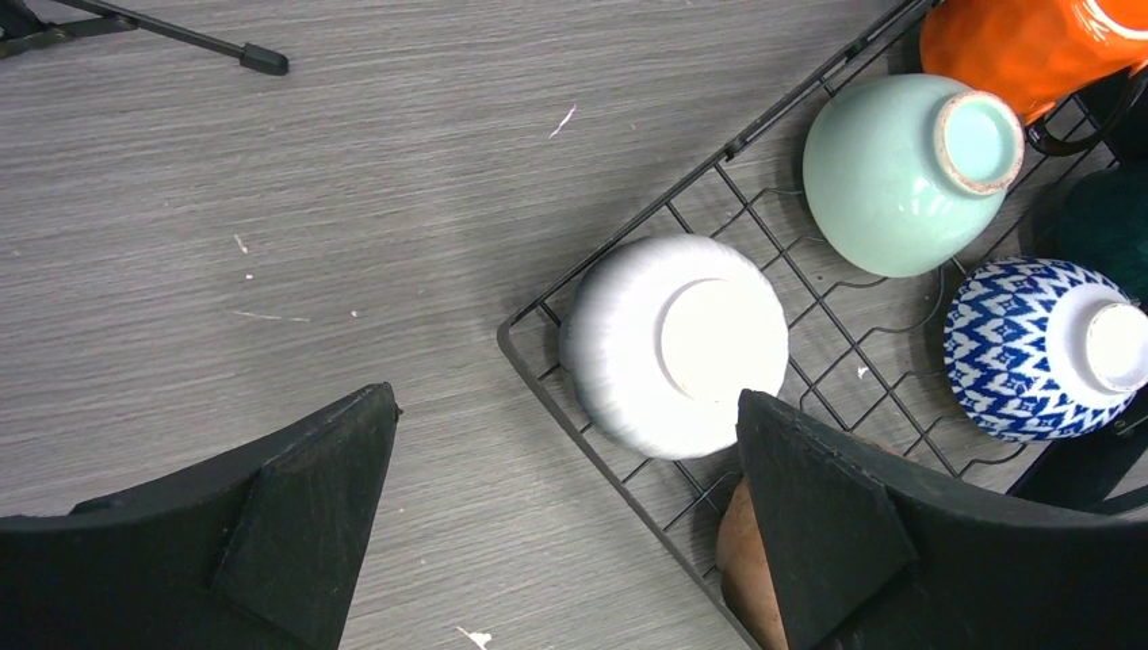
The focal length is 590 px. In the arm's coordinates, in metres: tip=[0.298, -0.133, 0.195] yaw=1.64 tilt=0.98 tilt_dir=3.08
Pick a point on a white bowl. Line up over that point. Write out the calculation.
White bowl: pixel (676, 332)
Going straight down, the gripper lands at: (502, 389)
Gap right in the image: about 0.065 m
Gap up in the image: about 0.026 m
Image right, in the arm's axes = (cos(yaw), sin(yaw)) = (cos(1.64), sin(1.64)) = (-0.069, 0.998)
Image up, in the arm's axes = (-sin(yaw), cos(yaw)) = (-0.998, -0.069)
Move = gap right * image right + gap up * image up = 0.065 * (-0.069, 0.998) + 0.026 * (-0.998, -0.069) = (-0.030, 0.063) m
Target = tip + move = (0.298, -0.133) + (-0.030, 0.063) = (0.268, -0.070) m
Length of the move = sqrt((-0.030)^2 + 0.063^2) = 0.070 m
Lined up already (within 0.02 m)? 0.070 >= 0.02, so no
